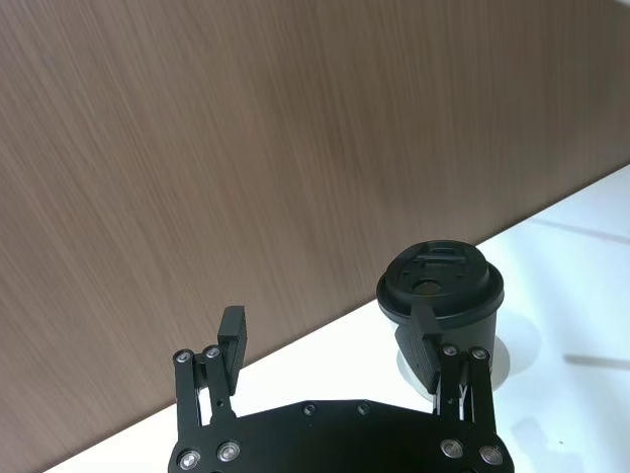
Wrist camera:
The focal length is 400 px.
**Question:** Determine whether the surface at [483, 428] is positioned farther from the camera than the surface at [423, 279].
**Answer:** Nope.

**Question:** In the actual world, the cup at pixel [438, 297] is how far from the surface at [194, 392]? Roughly is fine.
**Answer:** The vector from the cup at pixel [438, 297] to the surface at [194, 392] has a length of 0.17 m.

**Question:** Check whether the cup at pixel [438, 297] lies at a greater depth than the surface at [194, 392].
**Answer:** Yep.

**Question:** Find which of the surface at [399, 55] and the surface at [84, 121] lies farther from the camera.
**Answer:** Depth comparison of the surface at [399, 55] and the surface at [84, 121]: the farther is the surface at [399, 55].

**Question:** Where along the depth axis is the surface at [475, 69], counting from the camera? Roughly is fine.
**Answer:** In camera coordinates, the surface at [475, 69] has a depth of 0.43 m.

**Question:** Range to the surface at [535, 230]? Roughly is fine.
**Answer:** The range from the camera to the surface at [535, 230] is 0.50 m.

**Question:** How long would a straight line from the surface at [475, 69] to the surface at [483, 428] be? Roughly is fine.
**Answer:** distance from the surface at [475, 69] to the surface at [483, 428] is roughly 0.41 m

